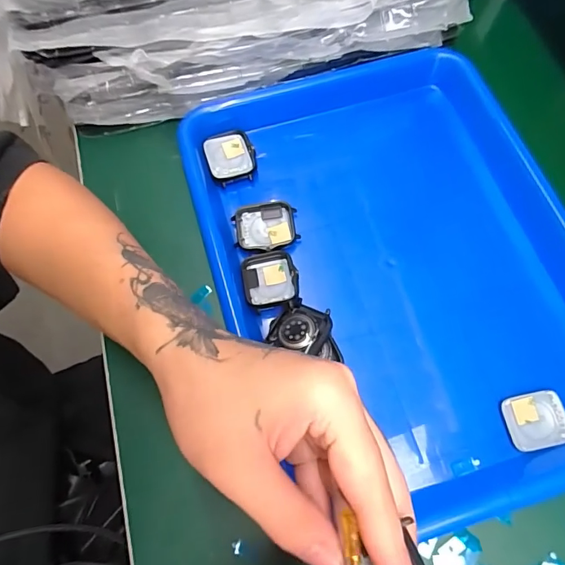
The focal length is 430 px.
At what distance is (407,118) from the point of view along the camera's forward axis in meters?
0.395

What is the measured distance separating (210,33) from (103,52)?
0.260 ft

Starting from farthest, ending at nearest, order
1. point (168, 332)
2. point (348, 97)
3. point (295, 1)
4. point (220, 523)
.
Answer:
point (348, 97) > point (295, 1) > point (220, 523) > point (168, 332)

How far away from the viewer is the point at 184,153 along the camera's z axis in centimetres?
33.9

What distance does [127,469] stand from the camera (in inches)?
10.81

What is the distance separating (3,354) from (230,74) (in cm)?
28.5

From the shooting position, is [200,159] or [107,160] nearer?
[200,159]

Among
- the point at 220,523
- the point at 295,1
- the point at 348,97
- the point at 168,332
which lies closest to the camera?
the point at 168,332

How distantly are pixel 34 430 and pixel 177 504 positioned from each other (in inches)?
5.93

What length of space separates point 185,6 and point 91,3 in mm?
64

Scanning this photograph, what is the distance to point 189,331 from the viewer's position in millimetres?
208

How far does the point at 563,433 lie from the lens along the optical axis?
0.890ft

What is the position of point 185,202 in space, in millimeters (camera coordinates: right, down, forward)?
(-99, -82, 442)

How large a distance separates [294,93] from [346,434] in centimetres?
28.4

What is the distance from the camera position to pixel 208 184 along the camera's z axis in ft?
1.126

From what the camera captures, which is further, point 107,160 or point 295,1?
point 107,160

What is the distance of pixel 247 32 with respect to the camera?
0.323 meters

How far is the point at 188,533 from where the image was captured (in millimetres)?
266

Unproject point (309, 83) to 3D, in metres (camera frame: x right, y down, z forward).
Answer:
(0.023, -0.164, 0.354)

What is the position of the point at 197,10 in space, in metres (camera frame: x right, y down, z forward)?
(-0.062, -0.198, 0.315)

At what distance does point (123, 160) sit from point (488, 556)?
0.407m

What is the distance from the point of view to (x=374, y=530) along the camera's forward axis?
159 millimetres
